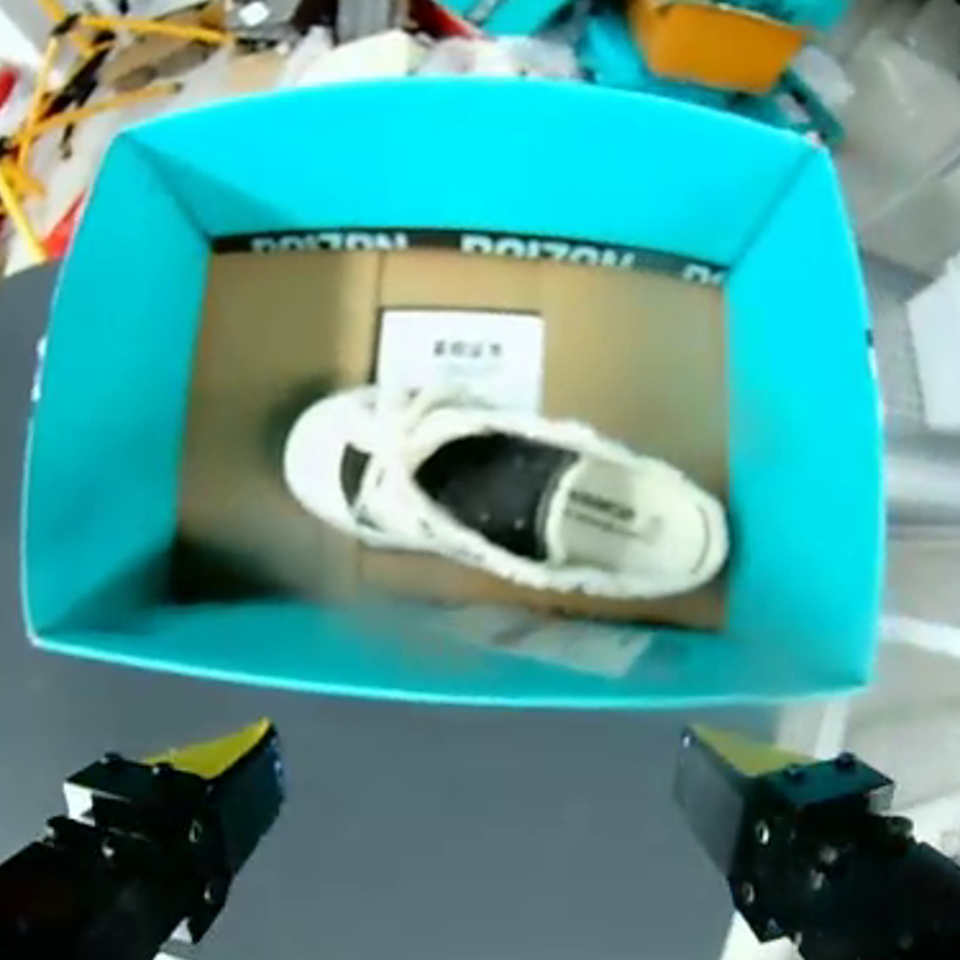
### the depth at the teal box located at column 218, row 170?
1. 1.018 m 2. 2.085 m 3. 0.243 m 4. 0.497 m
3

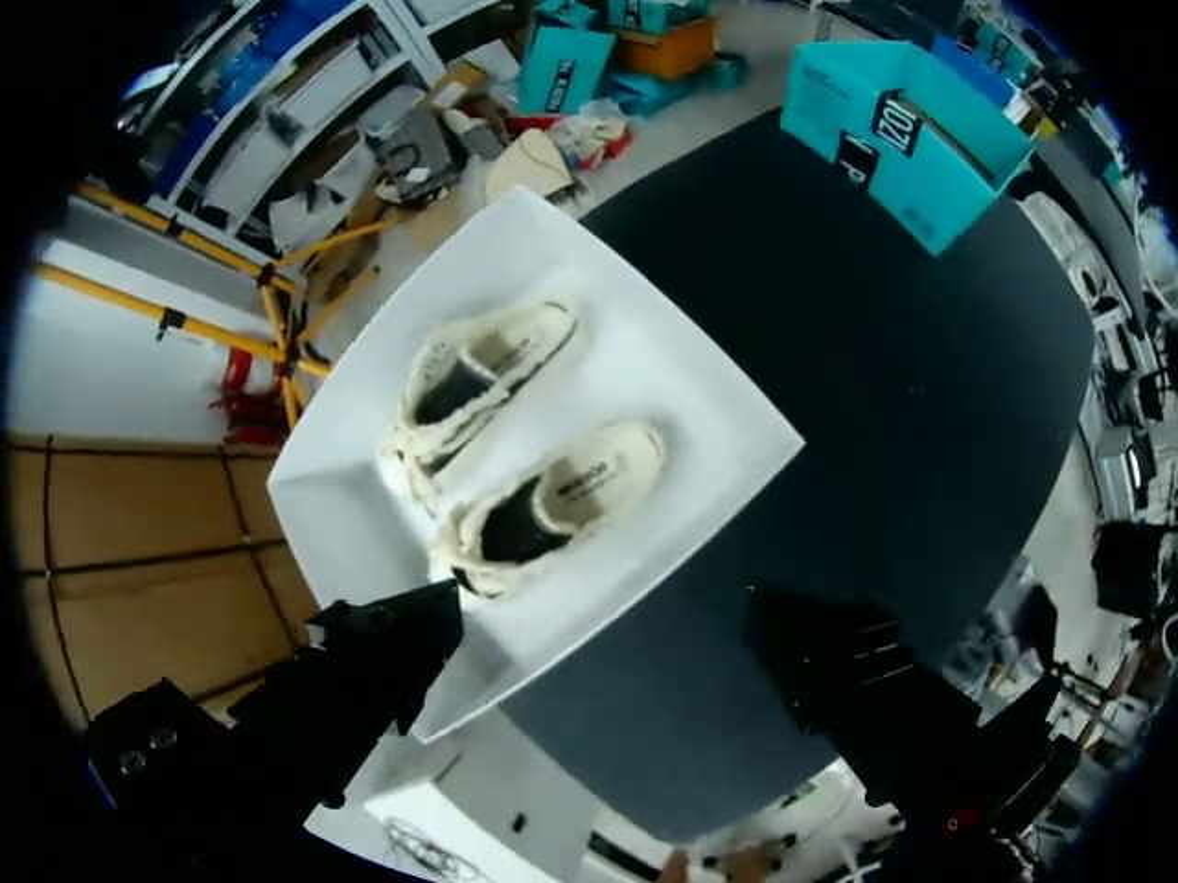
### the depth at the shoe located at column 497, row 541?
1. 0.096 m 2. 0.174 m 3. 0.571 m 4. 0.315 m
4

